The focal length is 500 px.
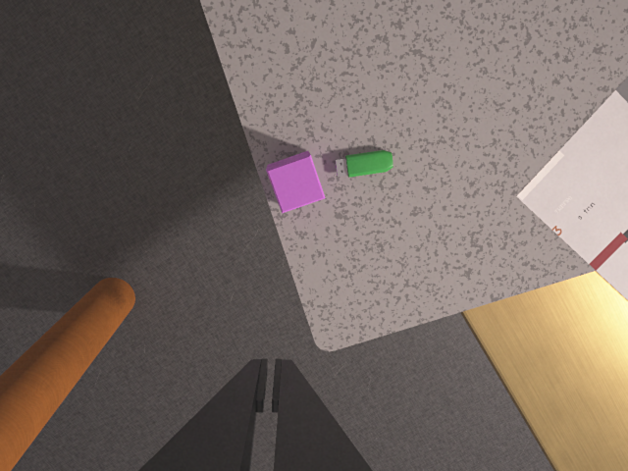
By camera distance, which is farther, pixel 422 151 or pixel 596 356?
pixel 596 356

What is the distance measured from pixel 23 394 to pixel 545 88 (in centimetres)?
69.2

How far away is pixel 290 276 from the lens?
1074 millimetres

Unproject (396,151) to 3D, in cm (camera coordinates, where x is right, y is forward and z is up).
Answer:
(6.9, 41.2, 7.0)

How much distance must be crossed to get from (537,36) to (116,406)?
110.9 centimetres

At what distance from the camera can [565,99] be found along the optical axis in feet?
1.34

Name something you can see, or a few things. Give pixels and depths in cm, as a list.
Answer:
- plug (364, 164): 40.4 cm
- cube (294, 182): 37.7 cm

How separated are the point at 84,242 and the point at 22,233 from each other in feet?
0.41

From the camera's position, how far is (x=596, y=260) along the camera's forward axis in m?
0.45

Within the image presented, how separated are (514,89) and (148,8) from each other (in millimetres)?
765

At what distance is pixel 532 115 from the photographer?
41.1 cm

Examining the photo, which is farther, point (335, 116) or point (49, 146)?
point (49, 146)

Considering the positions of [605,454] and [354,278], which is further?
[605,454]

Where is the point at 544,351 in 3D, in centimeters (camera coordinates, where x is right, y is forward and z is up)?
(21.8, 46.9, -11.0)

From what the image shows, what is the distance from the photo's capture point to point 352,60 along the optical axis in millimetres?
392

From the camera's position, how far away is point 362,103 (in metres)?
0.40

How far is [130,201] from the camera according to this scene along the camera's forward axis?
101.3 centimetres

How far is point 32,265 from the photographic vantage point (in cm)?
103.4
